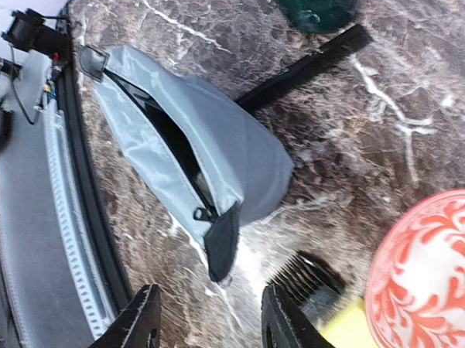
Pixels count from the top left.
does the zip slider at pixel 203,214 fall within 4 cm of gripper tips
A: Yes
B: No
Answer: B: No
